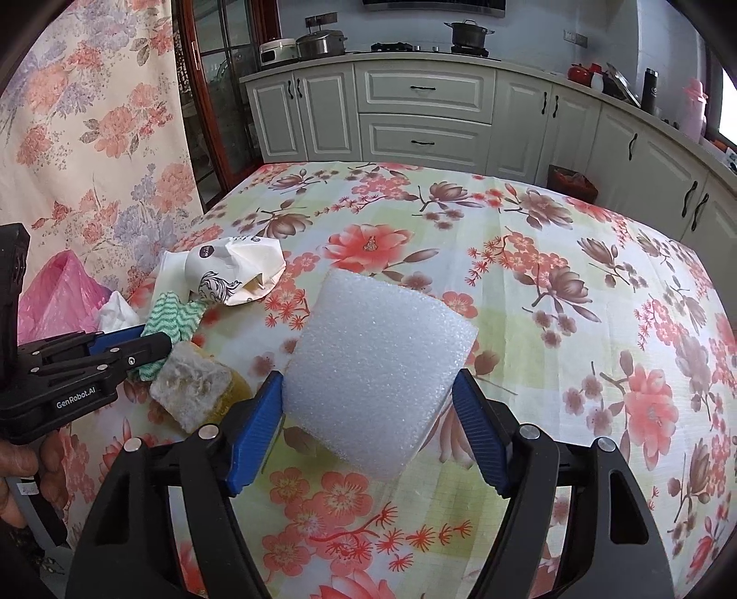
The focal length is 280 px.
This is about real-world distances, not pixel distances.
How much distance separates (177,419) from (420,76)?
5.278ft

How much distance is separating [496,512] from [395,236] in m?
0.238

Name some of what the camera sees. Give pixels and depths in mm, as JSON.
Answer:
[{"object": "foam", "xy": [378, 383], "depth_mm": 101}]

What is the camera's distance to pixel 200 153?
62.31 inches

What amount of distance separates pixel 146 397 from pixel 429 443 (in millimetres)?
220

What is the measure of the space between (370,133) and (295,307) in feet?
5.168

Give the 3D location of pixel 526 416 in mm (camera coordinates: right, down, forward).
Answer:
(97, 69, 147)

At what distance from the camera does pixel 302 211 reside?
309mm

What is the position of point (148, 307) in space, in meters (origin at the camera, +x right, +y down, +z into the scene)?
(-0.237, 0.003, 0.235)

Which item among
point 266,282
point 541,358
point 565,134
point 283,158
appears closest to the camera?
point 541,358

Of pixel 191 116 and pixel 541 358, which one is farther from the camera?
pixel 191 116

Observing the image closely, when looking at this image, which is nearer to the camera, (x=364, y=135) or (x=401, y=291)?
(x=401, y=291)

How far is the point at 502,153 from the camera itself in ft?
4.166

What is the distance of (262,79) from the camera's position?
126.7cm

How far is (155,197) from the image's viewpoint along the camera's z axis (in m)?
0.480

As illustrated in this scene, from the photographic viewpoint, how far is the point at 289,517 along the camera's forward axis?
12.2 centimetres

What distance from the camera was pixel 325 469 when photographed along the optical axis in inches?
5.53

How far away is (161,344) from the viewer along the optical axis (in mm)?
157
